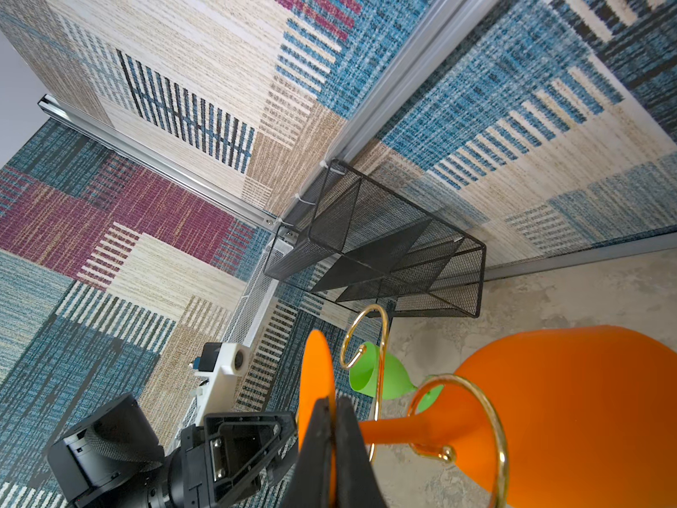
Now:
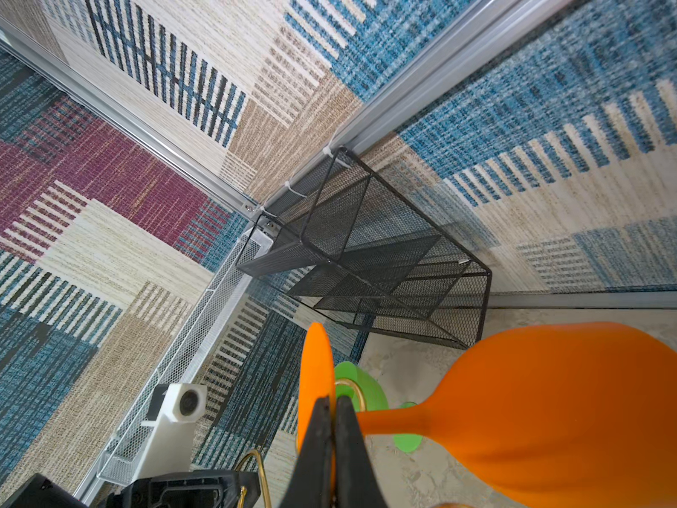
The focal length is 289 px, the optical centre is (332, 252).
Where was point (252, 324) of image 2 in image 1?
[284, 324]
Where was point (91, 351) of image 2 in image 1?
[155, 358]
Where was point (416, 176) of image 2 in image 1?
[404, 172]
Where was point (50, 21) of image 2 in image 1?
[100, 98]
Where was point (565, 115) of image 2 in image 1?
[508, 104]
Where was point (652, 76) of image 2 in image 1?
[562, 66]
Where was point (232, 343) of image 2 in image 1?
[268, 341]
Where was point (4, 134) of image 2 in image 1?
[73, 191]
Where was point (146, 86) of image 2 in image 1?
[175, 135]
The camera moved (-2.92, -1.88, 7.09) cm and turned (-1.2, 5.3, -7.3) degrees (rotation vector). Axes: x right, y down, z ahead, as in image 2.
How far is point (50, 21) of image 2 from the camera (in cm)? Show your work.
Match in image 1: (100, 98)
Lens distortion: small, but non-square pixels can throw off triangulation
Depth ≈ 43.4 cm
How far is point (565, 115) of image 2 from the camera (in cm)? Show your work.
Match in image 1: (508, 104)
Lens distortion: small, but non-square pixels can throw off triangulation
Depth ≈ 25.8 cm
